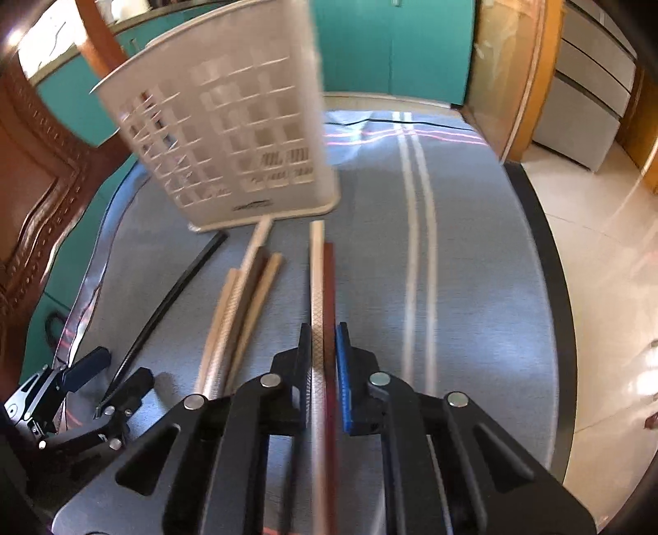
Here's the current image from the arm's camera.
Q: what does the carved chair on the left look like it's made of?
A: it looks like it's made of dark, polished wood.
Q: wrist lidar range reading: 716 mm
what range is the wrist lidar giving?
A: 716 mm
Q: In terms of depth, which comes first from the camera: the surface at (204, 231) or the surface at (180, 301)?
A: the surface at (180, 301)
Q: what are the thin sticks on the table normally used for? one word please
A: eating
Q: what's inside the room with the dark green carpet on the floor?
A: the floor is shiny beige tile, not carpet
